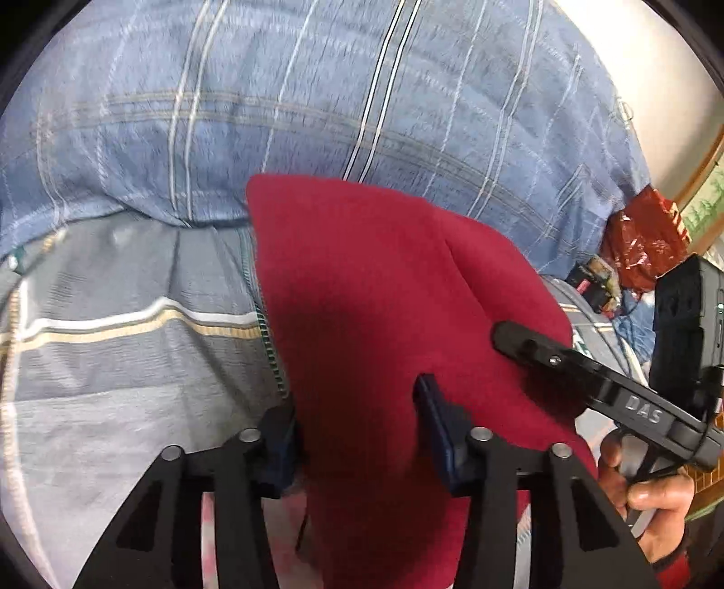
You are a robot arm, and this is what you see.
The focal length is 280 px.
pixel 330,523 z-depth (mm) = 84
viewer distance to pixel 481,203 (mm) = 325
viewer distance to pixel 133,245 (mm) = 154
viewer distance to pixel 508,131 (mm) = 272
pixel 218,407 to pixel 330,523 dist (mm) = 80
depth order pixel 299,354 vs pixel 256,366 - farther = pixel 256,366
pixel 218,407 observed depth (mm) = 124
